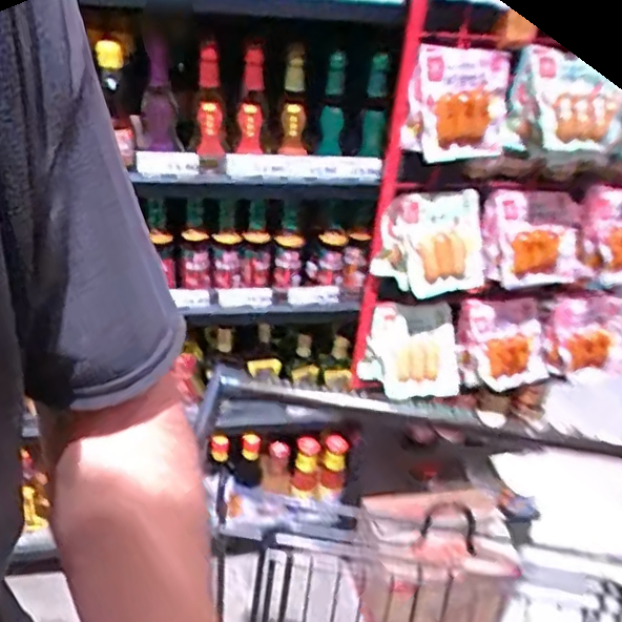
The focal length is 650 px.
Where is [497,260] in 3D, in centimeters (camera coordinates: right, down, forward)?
(28.7, -7.8, 100.2)

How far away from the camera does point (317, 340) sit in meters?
1.269

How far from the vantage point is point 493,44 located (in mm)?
821

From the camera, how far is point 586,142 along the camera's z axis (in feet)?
2.343

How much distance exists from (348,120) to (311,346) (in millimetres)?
466

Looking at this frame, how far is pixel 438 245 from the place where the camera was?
3.085ft

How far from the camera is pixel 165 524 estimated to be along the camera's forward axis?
1.178 ft

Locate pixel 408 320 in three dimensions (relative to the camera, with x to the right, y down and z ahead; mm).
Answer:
(158, 16, 1059)

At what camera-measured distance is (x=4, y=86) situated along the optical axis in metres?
0.234

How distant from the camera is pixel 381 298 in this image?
1047 mm

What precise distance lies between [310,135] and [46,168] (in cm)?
76.1

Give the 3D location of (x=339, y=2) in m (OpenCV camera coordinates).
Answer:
(0.038, -0.409, 0.864)

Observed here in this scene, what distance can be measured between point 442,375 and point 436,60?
493 millimetres

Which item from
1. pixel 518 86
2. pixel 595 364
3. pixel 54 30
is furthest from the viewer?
pixel 595 364

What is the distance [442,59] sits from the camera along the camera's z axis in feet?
2.602

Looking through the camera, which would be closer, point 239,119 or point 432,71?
point 432,71

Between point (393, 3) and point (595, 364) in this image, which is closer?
point (393, 3)

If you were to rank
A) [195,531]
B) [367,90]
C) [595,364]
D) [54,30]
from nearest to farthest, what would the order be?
[54,30] → [195,531] → [367,90] → [595,364]

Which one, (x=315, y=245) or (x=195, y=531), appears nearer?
(x=195, y=531)

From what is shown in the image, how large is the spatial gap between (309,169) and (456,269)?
278 mm

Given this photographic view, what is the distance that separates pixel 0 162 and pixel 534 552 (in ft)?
1.778

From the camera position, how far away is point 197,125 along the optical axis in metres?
0.981

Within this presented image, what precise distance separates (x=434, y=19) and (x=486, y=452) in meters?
0.924
